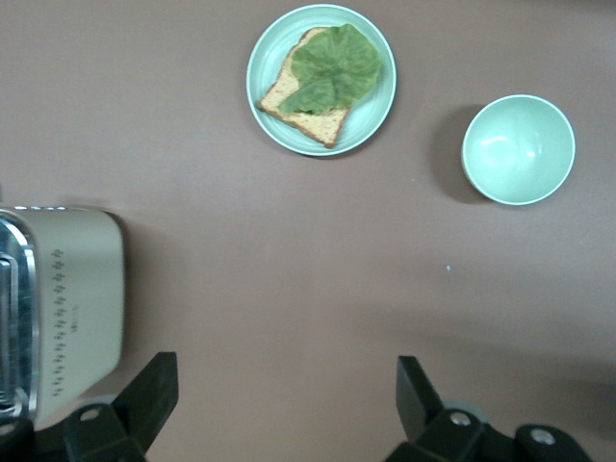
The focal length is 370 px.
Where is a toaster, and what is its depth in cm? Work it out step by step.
Position in the image: (61, 252)
Endpoints: (62, 207), (62, 408)
Size in the image = 408 - 207 = 201 px
Real size: about 24.2 cm
Distance = focal length * real size / size in the image = 370 * 24.2 / 201 = 44.5 cm
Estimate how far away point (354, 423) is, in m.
0.548
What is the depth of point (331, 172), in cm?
52.3
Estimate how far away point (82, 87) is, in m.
0.536
